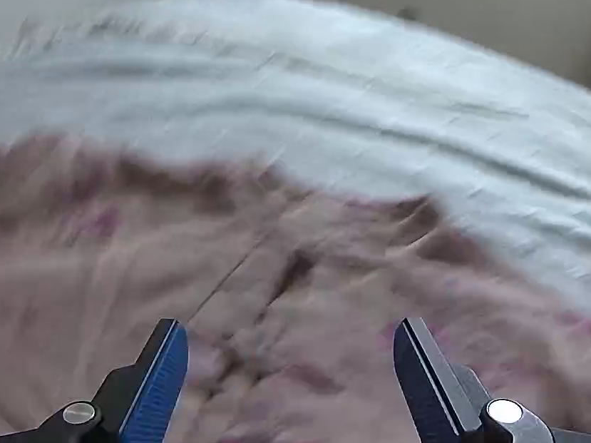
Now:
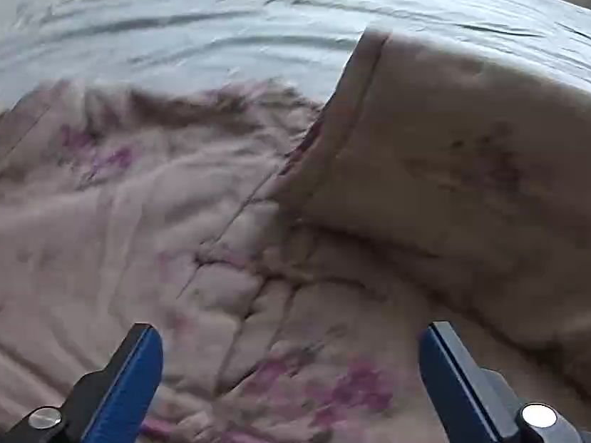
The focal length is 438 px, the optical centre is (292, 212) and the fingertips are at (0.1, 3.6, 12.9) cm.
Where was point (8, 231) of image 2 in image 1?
out of view
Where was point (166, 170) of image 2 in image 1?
[148, 241]
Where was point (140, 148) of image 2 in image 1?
[125, 213]
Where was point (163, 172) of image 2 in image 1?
[145, 243]
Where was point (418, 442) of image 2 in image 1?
out of view
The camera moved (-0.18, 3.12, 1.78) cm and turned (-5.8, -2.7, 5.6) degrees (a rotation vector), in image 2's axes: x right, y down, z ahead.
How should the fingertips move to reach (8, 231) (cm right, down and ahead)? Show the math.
In image 1: out of view, so can't triangulate
Estimated depth: about 26.3 cm
Right of the camera: about -20.1 cm
Down from the camera: about 1.4 cm
From the fingertips = (right, down, depth) - fingertips = (-20.1, 1.4, 26.3) - (0.1, 3.6, 12.9) = (-20.2, -2.2, 13.4) cm
Is that point where the fingertips would close? no
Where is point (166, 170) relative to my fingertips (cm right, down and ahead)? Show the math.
In image 1: (148, 241)
Lens distortion: too large to triangulate
Estimated depth: about 32.3 cm
Right of the camera: about -9.6 cm
Down from the camera: about -3.2 cm
From the fingertips = (right, down, depth) - fingertips = (-9.6, -3.2, 32.3) - (0.1, 3.6, 12.9) = (-9.7, -6.8, 19.4) cm
Is that point where the fingertips would close? no
